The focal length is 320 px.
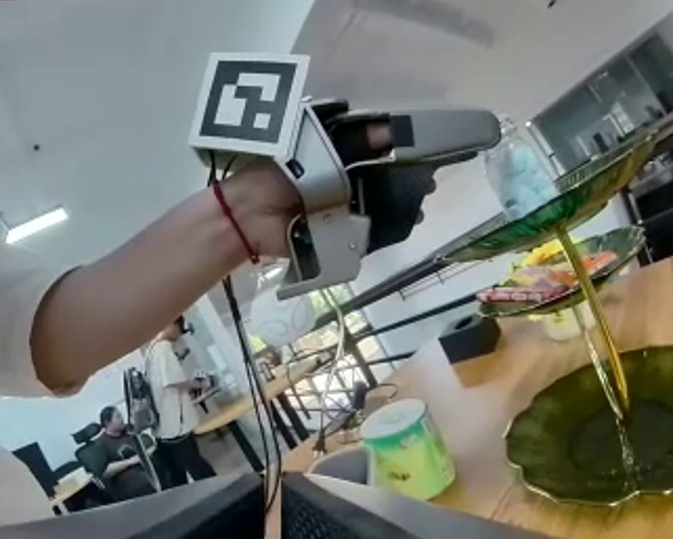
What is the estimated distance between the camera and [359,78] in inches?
160.37

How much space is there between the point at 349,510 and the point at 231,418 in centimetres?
193.0

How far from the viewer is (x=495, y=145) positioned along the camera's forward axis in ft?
0.662

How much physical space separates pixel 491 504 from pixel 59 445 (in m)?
3.835

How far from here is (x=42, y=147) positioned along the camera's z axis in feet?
7.077

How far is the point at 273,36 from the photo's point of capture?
1.486m

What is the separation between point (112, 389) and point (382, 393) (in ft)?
10.779

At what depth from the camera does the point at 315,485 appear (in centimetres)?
8.4

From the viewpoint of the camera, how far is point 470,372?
2.136 ft

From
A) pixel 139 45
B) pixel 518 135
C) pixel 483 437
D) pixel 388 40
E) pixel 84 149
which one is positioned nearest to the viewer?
pixel 518 135

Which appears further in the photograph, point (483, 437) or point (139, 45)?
point (139, 45)

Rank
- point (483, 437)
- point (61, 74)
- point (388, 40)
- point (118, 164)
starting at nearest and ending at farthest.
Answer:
point (483, 437) < point (61, 74) < point (118, 164) < point (388, 40)

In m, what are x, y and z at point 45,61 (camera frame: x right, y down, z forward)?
(-2.096, -1.741, 1.639)

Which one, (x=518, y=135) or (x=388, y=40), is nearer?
(x=518, y=135)

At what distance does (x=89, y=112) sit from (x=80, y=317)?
326.3 centimetres

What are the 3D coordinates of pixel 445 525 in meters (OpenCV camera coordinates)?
(0.030, 0.060, 0.063)

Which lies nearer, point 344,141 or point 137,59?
point 344,141

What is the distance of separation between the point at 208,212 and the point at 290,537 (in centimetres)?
18.7

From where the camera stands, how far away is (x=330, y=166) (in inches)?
7.11

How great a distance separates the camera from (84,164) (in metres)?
2.638

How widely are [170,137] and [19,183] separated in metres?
1.633

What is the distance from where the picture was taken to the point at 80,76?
1959 mm

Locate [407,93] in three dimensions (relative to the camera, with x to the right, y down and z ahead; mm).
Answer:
(1189, -2777, 4915)
